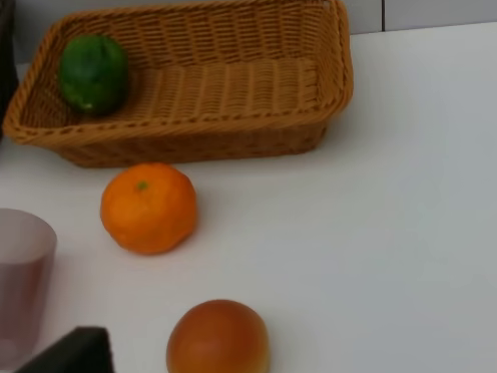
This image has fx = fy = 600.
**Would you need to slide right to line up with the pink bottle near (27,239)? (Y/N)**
N

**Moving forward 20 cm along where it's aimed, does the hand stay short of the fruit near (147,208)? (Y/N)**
Y

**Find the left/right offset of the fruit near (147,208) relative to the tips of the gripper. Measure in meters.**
left by 0.133

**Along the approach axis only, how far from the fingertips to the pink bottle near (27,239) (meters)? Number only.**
0.303

